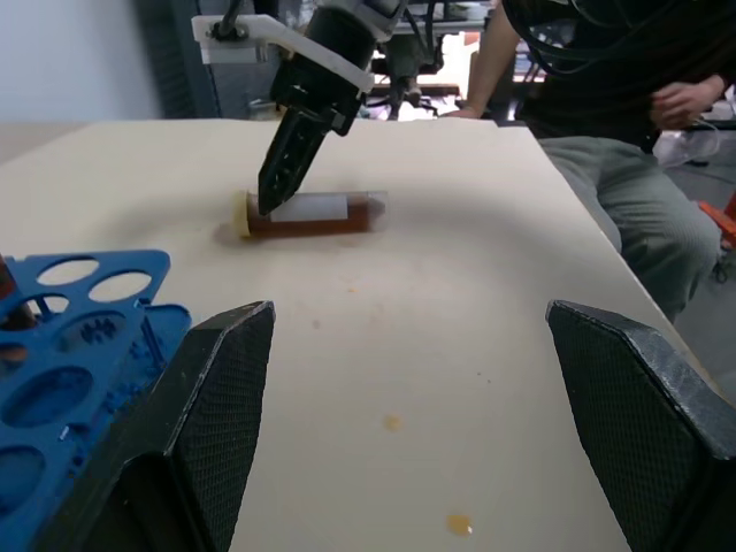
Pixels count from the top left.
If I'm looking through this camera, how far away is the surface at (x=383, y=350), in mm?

233mm from the camera.

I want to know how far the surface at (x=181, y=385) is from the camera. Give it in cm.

6.5cm from the camera.

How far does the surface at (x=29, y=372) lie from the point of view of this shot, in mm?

Roughly 167mm.

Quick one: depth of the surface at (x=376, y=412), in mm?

It's roughly 199mm from the lens.

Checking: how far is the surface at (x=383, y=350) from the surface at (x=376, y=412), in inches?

I'd say 1.6in.

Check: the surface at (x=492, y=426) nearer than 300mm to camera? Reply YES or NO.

YES

